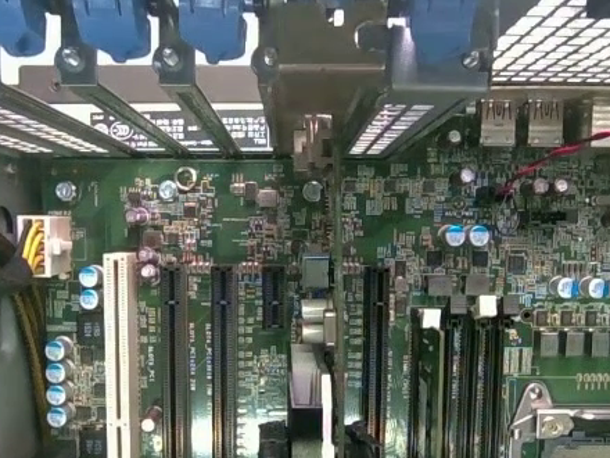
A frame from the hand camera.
Operator: Of pixel (336, 106) and pixel (142, 322), which lies nearer to the camera?
Robot: pixel (336, 106)
Operator: How far is pixel (420, 361) from me, looking through this camera, in millimeters? No need to be exact.
Robot: about 222mm
Operator: What is the distance between pixel (115, 429) and pixel (336, 106), measured point to point, in millimeters? No need to be exact.
Robot: about 153mm
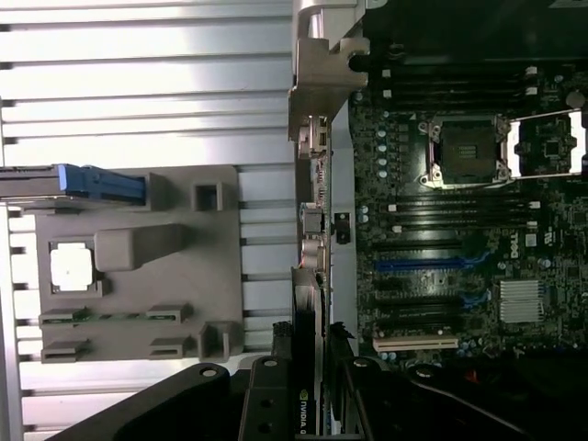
Operator: How far is pixel (32, 367) from me, looking through this camera, in millimeters? No need to be exact.
Robot: about 401mm
Operator: What is the distance between pixel (219, 75) and pixel (32, 367), measured point to point, in millimeters? No need to be exact.
Robot: about 385mm
